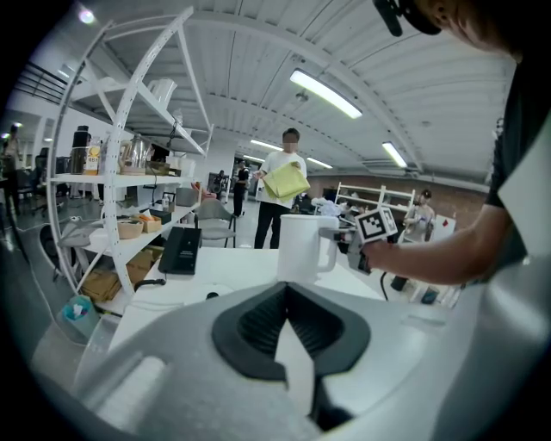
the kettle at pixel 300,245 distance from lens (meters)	0.38
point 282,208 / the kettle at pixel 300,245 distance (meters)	1.24
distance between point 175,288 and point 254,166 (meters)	5.19
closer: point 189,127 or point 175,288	point 175,288
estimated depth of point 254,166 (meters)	4.90
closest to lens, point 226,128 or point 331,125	point 331,125
